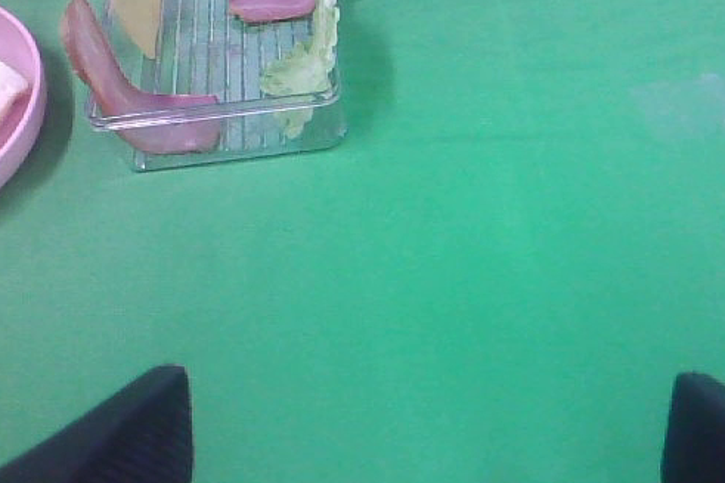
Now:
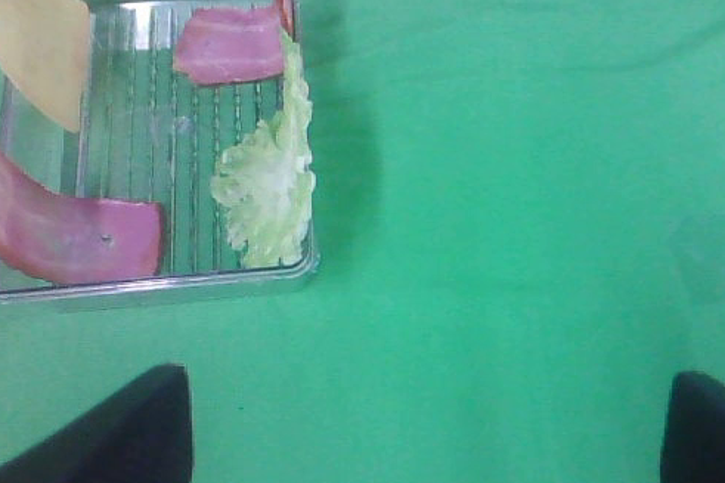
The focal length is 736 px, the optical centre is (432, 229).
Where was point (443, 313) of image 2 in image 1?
[449, 159]
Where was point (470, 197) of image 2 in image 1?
[466, 82]
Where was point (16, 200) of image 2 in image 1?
[112, 68]
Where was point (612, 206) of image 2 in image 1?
[583, 81]
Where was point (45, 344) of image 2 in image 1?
[127, 193]
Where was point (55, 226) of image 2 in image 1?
[138, 101]
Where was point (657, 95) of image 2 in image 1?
[615, 8]
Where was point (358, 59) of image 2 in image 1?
[371, 1]
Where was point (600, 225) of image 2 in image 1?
[575, 94]
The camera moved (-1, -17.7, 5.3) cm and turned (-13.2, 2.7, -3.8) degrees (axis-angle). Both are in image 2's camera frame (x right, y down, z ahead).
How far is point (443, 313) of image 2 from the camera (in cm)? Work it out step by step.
Same point in image 1: (449, 159)
Lens distortion: small
With the camera's turn undone = (449, 159) rotated by (13.2, -2.7, 3.8) degrees = (425, -19)
Shift in y = -19 - 313 = -332 px
Pixels from centre = -19 - 229 = -248 px
Depth = (focal length * move down - pixels from centre * move ahead) / shift = (736 * (-17.7) - (-248) * 5.3) / (-332) = (-13027.2 - (-1314.4)) / (-332) = -11712.8 / (-332) = 35.3 cm
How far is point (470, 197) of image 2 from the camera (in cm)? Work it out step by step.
Same point in image 1: (466, 82)
Lens distortion: small
With the camera's turn undone = (466, 82) rotated by (13.2, -2.7, 3.8) degrees = (449, -104)
Shift in y = -104 - 197 = -301 px
Pixels from centre = -104 - 229 = -333 px
Depth = (focal length * move down - pixels from centre * move ahead) / shift = (736 * (-17.7) - (-333) * 5.3) / (-301) = (-13027.2 - (-1764.9)) / (-301) = -11262.3 / (-301) = 37.4 cm
